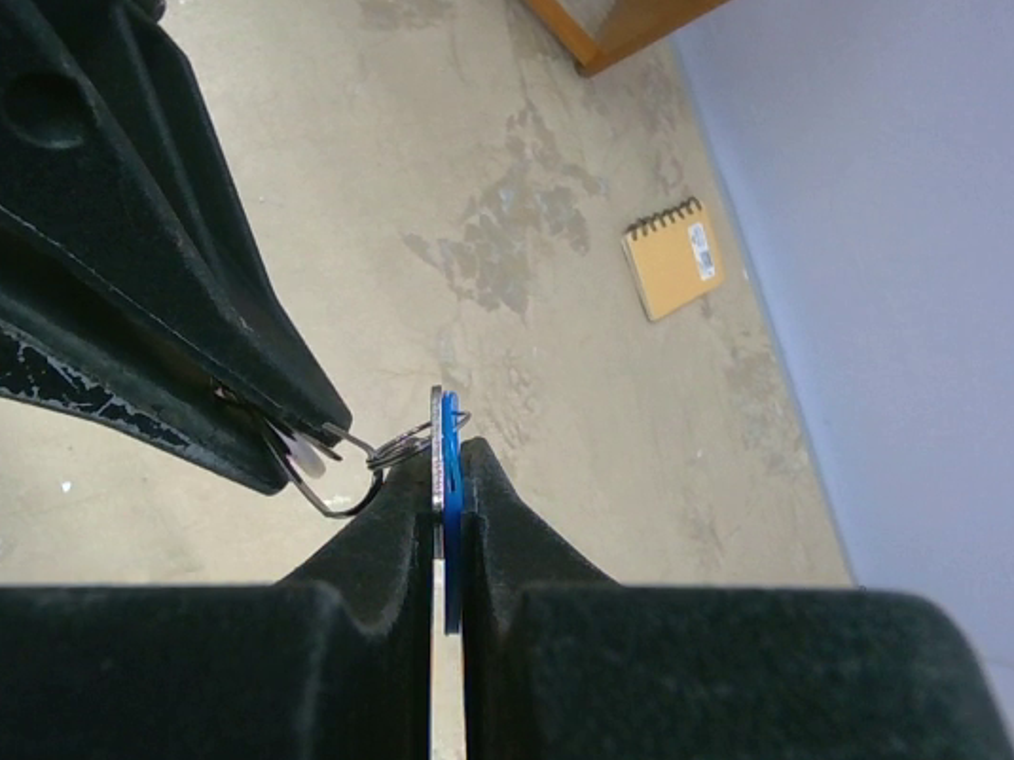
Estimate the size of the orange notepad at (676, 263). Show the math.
Actual size ≈ 8.3 cm
Endpoints: (660, 212), (689, 300)
Size in pixels = sqrt((689 - 660)^2 + (300 - 212)^2) = 93 px
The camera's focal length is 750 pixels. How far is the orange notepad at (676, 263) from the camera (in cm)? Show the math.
Depth = focal length * actual size / size in pixels = 750 * 8.3 / 93 = 66.9 cm
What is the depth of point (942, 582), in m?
0.751
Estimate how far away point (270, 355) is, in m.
0.120
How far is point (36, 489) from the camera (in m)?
0.411
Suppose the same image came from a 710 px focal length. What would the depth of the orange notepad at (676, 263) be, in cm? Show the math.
Depth = focal length * actual size / size in pixels = 710 * 8.3 / 93 = 63.4 cm
